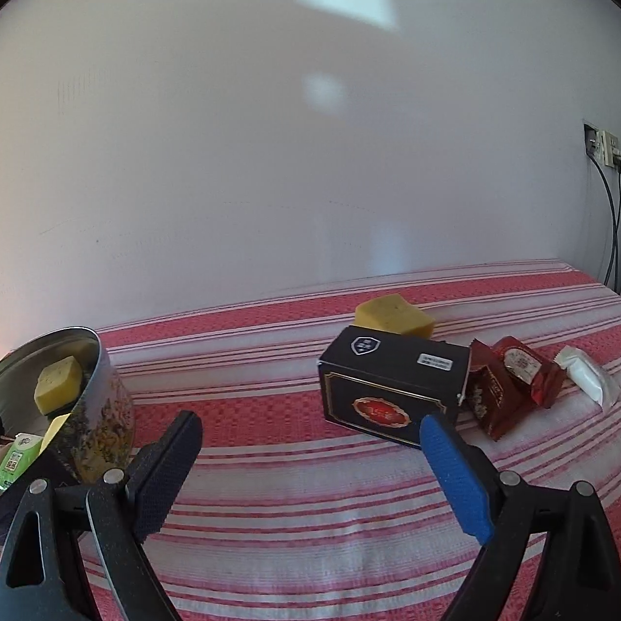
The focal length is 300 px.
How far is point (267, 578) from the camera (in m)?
0.12
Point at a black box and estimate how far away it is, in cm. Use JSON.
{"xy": [392, 386], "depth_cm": 15.6}
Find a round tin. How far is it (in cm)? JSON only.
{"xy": [107, 420], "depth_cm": 17.7}
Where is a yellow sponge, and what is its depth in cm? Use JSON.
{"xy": [395, 315], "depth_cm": 25.9}
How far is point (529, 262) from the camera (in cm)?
40.5
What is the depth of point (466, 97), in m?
0.28
